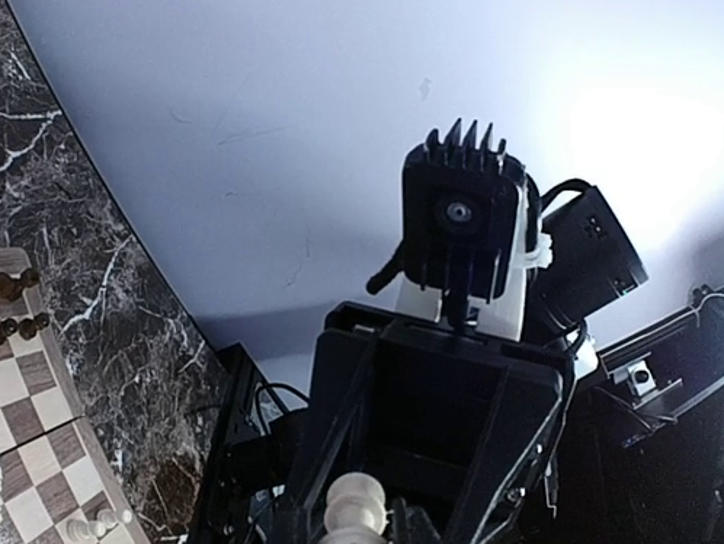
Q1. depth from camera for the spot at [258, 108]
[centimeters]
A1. 57.9 centimeters.

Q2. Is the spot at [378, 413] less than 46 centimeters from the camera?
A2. Yes.

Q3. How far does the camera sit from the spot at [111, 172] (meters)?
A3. 0.592 meters.

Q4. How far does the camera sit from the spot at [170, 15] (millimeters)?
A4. 518 millimeters.

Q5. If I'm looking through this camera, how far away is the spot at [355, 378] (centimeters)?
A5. 16.5 centimeters.

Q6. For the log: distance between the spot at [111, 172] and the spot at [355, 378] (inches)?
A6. 22.2 inches.

